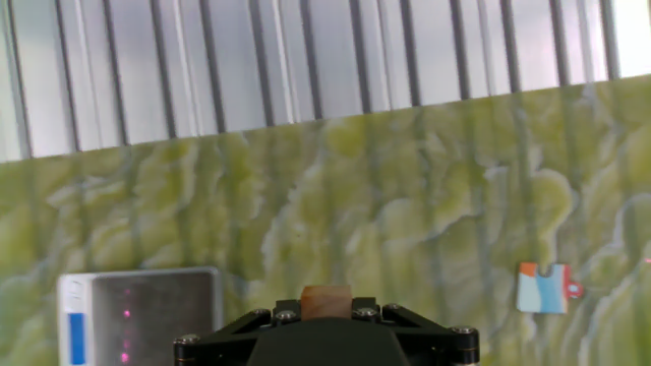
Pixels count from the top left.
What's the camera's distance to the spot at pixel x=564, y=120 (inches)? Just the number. 14.4
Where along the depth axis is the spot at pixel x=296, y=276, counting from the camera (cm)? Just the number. 37.2
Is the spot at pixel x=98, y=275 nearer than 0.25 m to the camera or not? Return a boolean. false
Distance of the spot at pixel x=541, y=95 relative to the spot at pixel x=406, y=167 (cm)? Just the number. 12.1
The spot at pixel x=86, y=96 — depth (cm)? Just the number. 36.9
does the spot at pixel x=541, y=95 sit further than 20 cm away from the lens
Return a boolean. true
